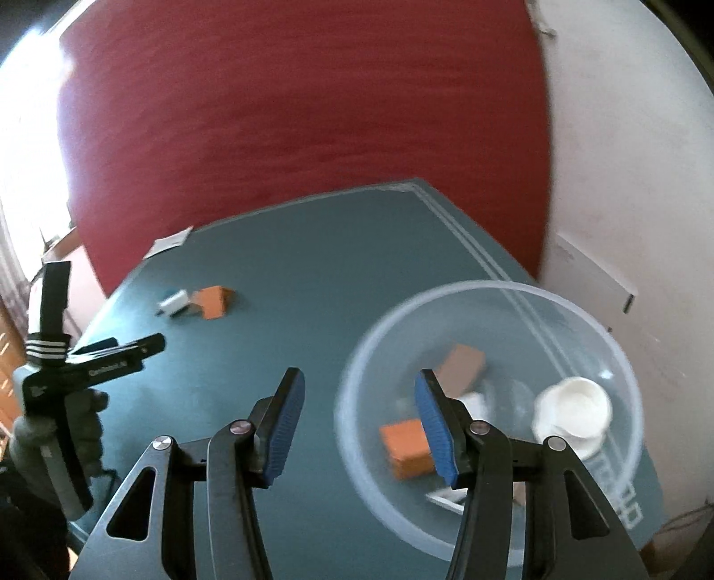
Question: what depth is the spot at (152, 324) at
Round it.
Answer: 13 in

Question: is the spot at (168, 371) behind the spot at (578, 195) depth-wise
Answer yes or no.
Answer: no

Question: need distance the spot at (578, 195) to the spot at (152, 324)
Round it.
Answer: 45 in

